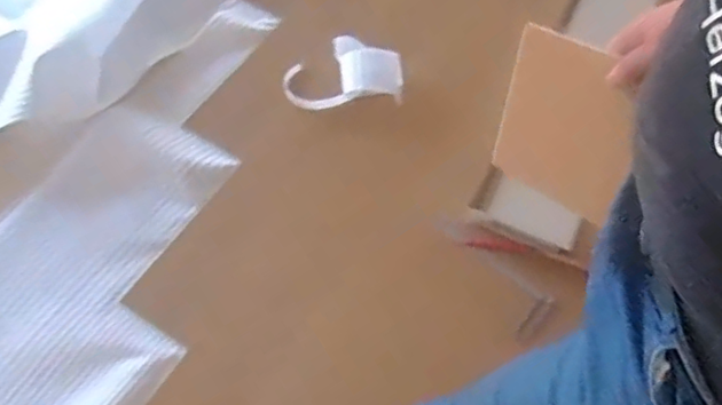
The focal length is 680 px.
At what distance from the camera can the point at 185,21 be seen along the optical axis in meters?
1.834

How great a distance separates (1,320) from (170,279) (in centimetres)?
33.5

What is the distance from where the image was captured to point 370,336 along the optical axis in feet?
5.013

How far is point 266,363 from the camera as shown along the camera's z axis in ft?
4.816

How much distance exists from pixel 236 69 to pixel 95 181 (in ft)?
1.487

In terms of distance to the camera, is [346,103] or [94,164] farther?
[346,103]

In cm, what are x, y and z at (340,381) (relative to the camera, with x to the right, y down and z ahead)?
(-4.4, 39.1, 148.1)

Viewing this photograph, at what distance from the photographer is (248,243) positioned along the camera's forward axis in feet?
5.026

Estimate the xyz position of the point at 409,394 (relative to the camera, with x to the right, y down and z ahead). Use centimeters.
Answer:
(10.7, 42.2, 149.0)

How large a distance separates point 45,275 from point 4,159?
0.371 meters

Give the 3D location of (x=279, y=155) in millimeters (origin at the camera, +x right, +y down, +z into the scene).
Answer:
(-191, -111, 1580)

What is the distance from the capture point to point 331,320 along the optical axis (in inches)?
60.18

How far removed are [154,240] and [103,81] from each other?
19.02 inches

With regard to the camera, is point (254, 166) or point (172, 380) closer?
point (172, 380)

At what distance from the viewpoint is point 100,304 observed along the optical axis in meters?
1.383

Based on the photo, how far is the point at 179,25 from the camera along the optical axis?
5.968ft

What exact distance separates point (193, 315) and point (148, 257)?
0.508ft

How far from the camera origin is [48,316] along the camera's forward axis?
1370 millimetres

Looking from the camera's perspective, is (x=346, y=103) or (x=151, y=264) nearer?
(x=151, y=264)

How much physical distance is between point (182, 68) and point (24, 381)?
79.7cm

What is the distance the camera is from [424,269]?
5.186 feet
